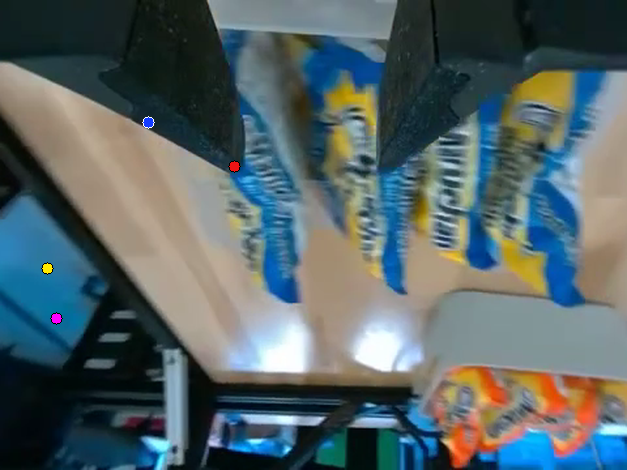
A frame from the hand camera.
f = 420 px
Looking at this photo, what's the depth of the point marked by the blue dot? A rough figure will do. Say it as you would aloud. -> Eight centimetres
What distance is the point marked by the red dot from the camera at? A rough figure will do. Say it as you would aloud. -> Ten centimetres
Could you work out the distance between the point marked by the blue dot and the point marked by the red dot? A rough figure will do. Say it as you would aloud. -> Three centimetres
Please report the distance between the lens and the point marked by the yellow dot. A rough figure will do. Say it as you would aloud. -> Two hundred two centimetres
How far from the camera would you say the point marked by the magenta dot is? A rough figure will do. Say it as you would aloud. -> Two hundred forty-one centimetres
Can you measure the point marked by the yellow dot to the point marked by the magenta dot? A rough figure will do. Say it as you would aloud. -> Fifty-two centimetres
